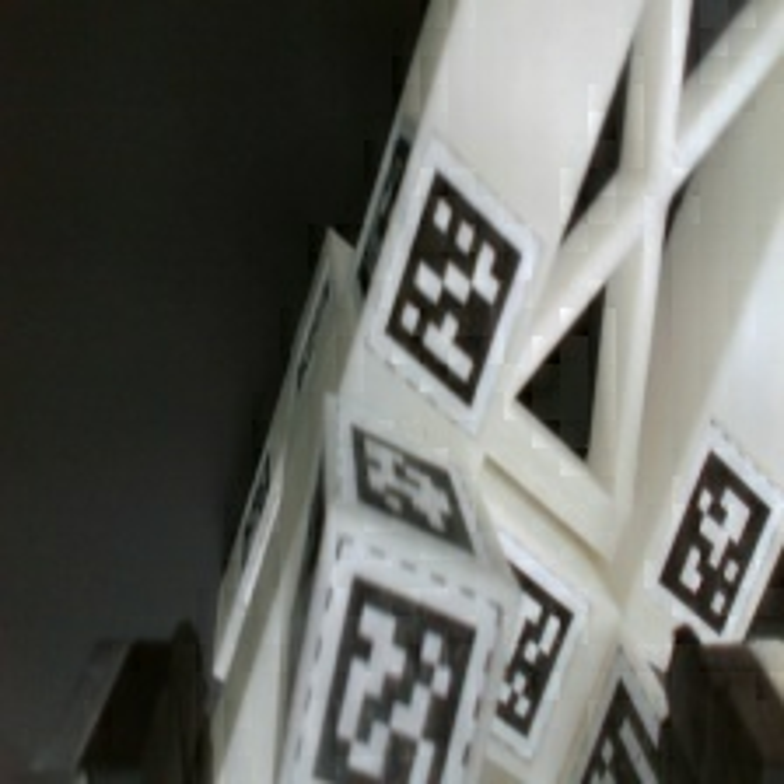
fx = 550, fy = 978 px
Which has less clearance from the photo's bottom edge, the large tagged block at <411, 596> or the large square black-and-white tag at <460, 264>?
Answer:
The large tagged block
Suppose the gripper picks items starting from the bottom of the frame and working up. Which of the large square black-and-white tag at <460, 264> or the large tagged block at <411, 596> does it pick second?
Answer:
The large square black-and-white tag
